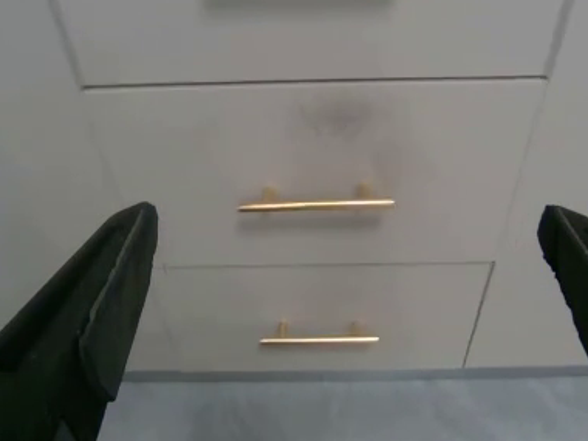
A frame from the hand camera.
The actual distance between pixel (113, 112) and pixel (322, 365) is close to 18.3 inches.
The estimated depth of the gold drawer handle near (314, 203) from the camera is 20.1 inches.
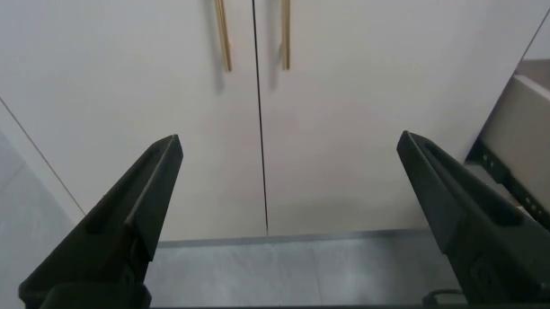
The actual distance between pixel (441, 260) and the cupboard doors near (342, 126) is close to 21.4 inches.
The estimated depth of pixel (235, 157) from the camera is 20.4 inches.
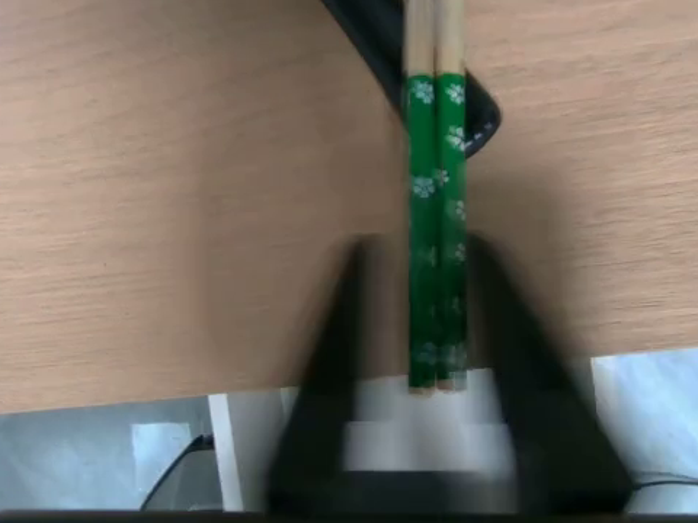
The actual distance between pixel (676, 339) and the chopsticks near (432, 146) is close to 3.5 inches.
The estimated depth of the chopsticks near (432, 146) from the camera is 4.2 inches.
